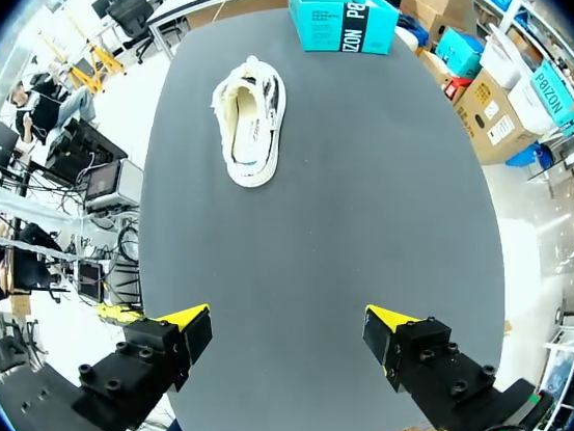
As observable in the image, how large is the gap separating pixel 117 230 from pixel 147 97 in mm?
1361

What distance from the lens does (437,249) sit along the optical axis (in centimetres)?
29.5

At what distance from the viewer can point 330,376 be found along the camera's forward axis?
0.841 ft

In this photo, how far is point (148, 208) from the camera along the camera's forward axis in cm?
34.1

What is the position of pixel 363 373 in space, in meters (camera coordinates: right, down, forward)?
(0.119, 0.238, 0.254)

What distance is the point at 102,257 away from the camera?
35.69 inches

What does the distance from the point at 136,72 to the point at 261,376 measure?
3004 millimetres

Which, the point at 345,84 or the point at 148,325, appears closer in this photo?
the point at 148,325

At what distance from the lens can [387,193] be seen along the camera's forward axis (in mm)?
323

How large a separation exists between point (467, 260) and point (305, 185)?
32.3cm

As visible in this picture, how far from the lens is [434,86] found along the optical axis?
1.273ft

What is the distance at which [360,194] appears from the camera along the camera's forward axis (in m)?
0.325

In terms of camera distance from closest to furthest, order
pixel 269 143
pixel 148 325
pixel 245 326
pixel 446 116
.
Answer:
1. pixel 148 325
2. pixel 245 326
3. pixel 269 143
4. pixel 446 116

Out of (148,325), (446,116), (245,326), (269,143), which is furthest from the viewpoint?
(446,116)

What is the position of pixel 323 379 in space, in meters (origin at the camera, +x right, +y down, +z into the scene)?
(0.056, 0.244, 0.256)

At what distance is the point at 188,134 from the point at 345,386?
0.521m

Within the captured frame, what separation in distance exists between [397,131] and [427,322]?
15.03 inches

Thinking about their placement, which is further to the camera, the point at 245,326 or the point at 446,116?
the point at 446,116

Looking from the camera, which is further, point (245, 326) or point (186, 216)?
point (186, 216)

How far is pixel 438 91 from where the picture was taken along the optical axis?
38.4cm

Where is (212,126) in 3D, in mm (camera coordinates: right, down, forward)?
(-141, -171, 375)

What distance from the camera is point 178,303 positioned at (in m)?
0.297

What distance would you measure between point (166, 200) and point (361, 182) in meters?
0.331
